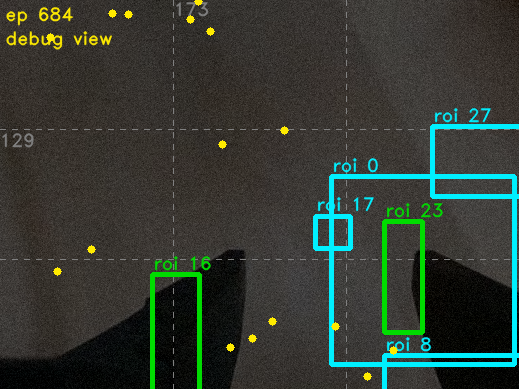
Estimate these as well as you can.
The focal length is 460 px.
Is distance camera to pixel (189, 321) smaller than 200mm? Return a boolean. True
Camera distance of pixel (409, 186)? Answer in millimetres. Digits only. 225
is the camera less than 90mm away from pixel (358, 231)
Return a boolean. False
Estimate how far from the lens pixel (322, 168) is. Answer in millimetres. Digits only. 228
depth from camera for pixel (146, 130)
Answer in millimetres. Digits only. 233
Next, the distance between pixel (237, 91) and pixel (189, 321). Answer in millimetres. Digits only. 189
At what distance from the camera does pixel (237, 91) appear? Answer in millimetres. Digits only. 243
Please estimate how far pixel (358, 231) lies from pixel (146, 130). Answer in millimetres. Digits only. 117
